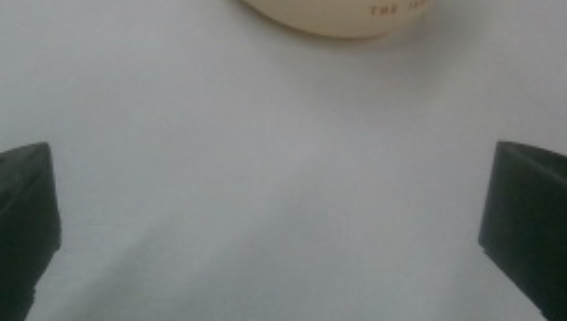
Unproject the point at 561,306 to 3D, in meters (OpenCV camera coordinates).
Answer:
(0.043, 0.023, 0.082)

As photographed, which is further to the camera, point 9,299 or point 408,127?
point 408,127

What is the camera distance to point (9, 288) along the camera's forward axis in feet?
0.23

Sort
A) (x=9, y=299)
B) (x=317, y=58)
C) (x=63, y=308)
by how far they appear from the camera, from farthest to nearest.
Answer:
(x=317, y=58) → (x=63, y=308) → (x=9, y=299)

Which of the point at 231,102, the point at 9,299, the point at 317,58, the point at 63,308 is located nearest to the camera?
the point at 9,299

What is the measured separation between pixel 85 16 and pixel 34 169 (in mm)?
119

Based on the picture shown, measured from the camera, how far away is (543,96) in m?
0.21

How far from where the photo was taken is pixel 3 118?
0.14 m

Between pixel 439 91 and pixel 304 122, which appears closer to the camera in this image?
pixel 304 122

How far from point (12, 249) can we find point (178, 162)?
0.08 m

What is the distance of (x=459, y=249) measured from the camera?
0.16 meters

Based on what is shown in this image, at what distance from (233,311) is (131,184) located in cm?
4.8

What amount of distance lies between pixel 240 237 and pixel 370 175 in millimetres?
51

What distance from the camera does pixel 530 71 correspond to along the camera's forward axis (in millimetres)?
221

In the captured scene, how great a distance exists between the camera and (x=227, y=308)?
128 mm

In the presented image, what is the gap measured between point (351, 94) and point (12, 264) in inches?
5.53

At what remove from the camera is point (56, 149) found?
142 millimetres

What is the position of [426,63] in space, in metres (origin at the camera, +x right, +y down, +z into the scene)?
(0.059, -0.041, 0.208)

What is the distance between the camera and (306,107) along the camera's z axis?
0.18 metres

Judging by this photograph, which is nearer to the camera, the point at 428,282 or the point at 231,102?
the point at 428,282

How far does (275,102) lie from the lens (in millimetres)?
175

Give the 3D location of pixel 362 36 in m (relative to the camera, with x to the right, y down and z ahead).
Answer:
(0.031, -0.050, 0.196)

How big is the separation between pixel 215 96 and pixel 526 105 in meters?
0.13
